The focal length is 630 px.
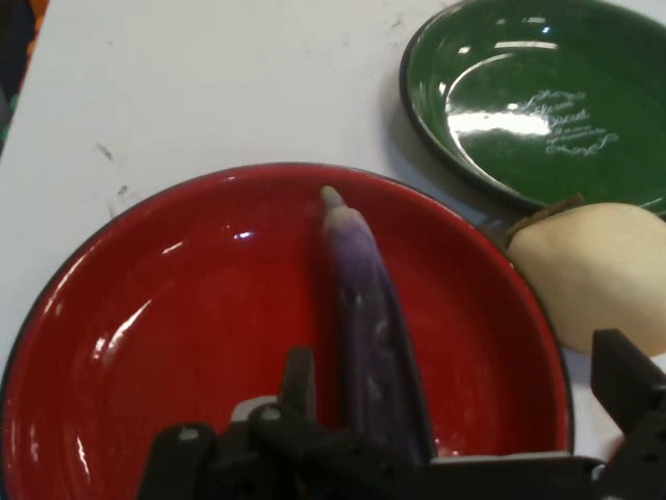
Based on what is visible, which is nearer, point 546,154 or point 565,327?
point 565,327

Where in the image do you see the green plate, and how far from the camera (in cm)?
[540,98], 44.5 cm

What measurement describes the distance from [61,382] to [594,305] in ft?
0.811

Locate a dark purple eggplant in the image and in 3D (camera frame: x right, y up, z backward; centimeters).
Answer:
(369,334), at (1.7, -3.9, -28.9)

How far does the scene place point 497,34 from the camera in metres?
0.467

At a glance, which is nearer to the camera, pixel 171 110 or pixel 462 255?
pixel 462 255

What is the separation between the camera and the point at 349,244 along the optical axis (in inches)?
12.47

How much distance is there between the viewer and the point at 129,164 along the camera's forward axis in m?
0.390

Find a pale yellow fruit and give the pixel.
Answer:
(597,274)

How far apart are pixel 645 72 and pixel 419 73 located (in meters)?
0.169

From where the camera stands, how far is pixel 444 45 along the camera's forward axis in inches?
17.53

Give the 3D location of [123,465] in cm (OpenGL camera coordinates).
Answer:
(-9.3, -9.5, -28.1)

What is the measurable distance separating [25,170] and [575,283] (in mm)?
317

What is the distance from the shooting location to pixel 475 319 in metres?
0.325

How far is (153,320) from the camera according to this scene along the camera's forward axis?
32.2 centimetres

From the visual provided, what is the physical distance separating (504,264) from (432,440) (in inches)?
3.99

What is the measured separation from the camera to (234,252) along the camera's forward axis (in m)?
0.347

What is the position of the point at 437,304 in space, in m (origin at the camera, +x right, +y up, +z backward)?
(0.055, -0.029, -0.334)

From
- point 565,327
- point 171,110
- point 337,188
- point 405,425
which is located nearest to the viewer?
point 405,425

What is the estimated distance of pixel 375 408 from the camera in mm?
267

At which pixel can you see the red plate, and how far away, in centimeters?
(176, 311), 32.6 centimeters
